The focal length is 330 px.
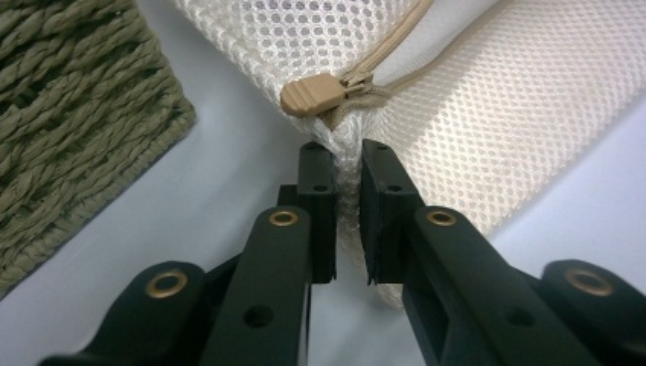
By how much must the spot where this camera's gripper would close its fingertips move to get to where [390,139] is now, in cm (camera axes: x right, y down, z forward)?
(2.1, -1.2, 1.7)

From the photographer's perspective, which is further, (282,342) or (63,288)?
(63,288)

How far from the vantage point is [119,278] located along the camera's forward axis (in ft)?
0.368

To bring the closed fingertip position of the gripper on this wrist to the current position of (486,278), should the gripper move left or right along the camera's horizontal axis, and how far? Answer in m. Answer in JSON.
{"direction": "right", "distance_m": 0.021}

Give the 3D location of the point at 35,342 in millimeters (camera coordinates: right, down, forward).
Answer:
(-90, 50, 103)

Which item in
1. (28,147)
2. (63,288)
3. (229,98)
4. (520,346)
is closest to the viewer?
(520,346)

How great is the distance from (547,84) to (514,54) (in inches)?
0.84

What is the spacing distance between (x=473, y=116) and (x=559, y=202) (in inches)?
1.92

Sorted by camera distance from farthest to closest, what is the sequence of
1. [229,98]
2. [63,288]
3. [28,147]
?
[229,98]
[63,288]
[28,147]

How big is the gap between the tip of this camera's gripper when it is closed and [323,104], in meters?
0.027

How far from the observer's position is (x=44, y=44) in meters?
0.078

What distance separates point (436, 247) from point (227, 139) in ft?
0.334

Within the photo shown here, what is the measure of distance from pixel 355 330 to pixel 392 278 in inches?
1.65

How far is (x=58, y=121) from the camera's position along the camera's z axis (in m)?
0.090

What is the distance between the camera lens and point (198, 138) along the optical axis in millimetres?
136

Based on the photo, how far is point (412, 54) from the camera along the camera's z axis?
0.139 m

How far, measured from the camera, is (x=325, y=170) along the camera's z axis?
0.255ft

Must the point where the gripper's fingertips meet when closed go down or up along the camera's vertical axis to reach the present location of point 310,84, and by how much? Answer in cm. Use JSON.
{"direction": "up", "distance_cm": 2.1}

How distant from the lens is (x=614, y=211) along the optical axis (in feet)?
0.433

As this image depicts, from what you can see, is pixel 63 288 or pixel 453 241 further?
pixel 63 288

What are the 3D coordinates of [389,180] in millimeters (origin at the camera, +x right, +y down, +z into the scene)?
(15, -1, 74)

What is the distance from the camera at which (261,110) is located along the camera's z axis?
0.468 ft

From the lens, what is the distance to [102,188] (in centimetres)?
11.4

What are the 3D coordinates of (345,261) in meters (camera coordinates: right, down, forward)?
(0.008, 0.027, 0.116)

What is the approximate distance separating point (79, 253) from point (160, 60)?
0.073 m

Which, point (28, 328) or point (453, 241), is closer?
point (453, 241)

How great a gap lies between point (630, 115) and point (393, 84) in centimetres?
11.5
